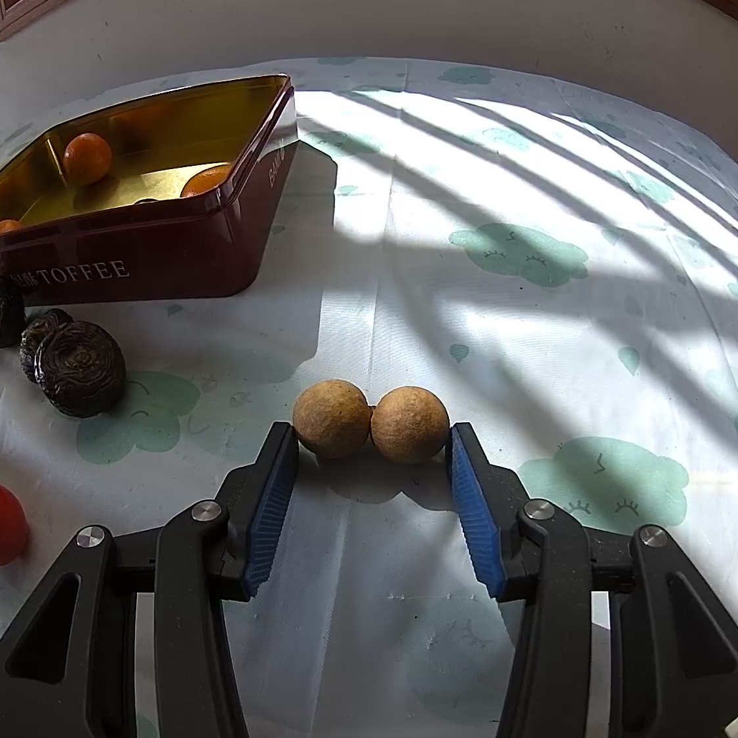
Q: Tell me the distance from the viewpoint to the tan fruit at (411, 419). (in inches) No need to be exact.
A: It's 4 in away.
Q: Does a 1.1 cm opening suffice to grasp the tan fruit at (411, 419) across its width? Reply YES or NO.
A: NO
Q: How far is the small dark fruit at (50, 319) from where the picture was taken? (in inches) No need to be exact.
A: The depth is 5 in.
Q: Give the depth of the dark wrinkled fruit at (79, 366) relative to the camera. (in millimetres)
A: About 120 mm.
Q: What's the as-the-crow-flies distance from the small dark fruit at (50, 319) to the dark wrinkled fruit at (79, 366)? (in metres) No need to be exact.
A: Approximately 0.04 m.
